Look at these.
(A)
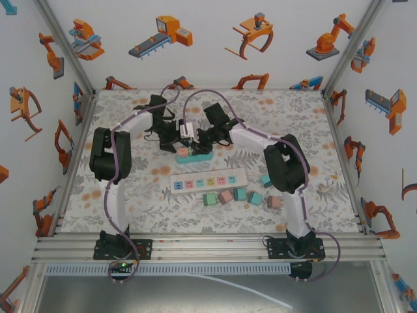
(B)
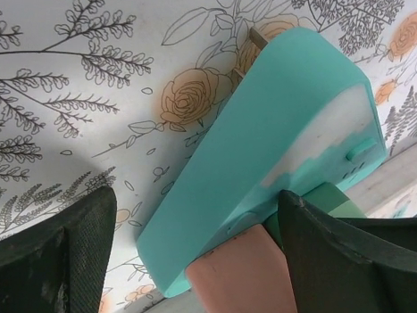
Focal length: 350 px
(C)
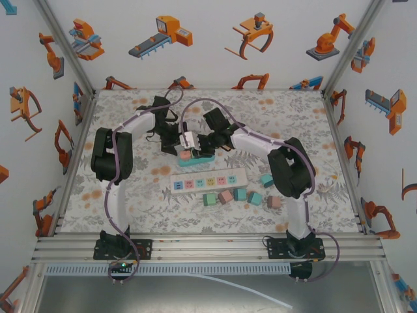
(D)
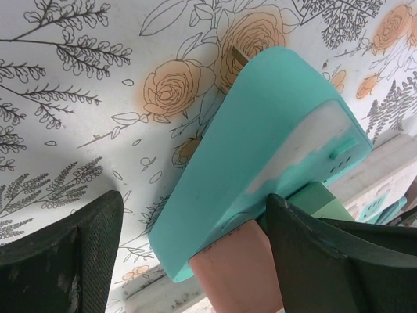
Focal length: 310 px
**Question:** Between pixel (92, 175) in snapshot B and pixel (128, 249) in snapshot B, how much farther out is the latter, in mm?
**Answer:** 43 millimeters.

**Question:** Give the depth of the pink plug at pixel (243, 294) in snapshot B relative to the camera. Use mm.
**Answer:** 141 millimeters.

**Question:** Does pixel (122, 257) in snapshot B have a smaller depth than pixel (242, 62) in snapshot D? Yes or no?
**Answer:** No.

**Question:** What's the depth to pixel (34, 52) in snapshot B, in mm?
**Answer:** 100 millimeters.

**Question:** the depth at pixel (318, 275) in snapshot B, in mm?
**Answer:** 100 millimeters.

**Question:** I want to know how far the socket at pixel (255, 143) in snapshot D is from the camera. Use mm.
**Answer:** 117 millimeters.

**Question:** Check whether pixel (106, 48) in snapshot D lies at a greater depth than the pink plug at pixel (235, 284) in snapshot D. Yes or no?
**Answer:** No.

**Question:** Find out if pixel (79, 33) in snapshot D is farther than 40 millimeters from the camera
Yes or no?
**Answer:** Yes.

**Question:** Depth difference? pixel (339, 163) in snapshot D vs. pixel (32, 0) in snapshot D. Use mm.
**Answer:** 78 millimeters.

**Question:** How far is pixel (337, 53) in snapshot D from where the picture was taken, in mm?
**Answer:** 177 millimeters.

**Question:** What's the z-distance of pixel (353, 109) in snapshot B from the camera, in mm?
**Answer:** 119 millimeters.

